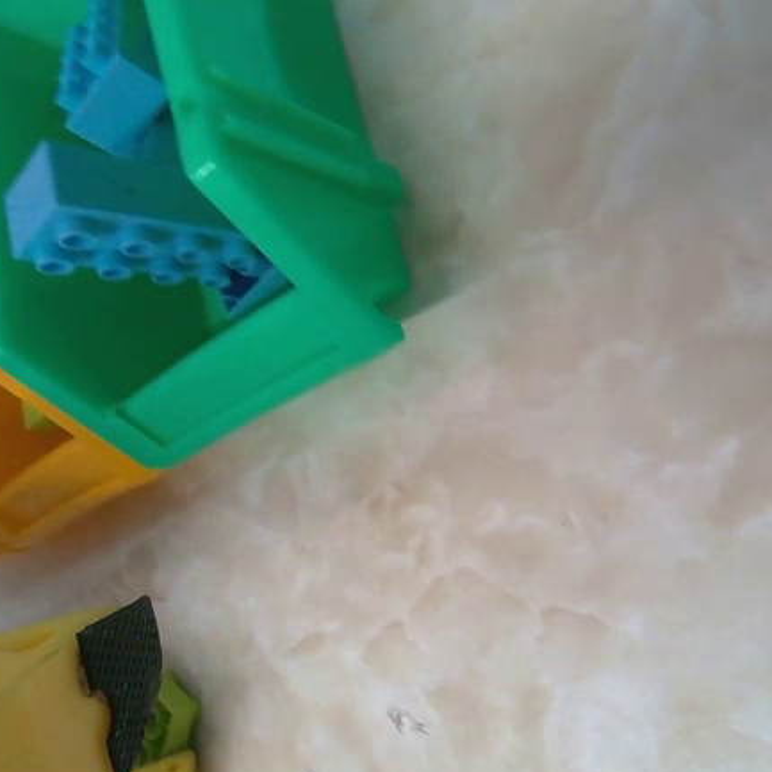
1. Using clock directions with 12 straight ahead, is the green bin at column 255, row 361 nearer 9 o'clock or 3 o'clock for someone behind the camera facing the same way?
9 o'clock
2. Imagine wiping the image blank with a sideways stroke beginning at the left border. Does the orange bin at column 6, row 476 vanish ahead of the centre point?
yes
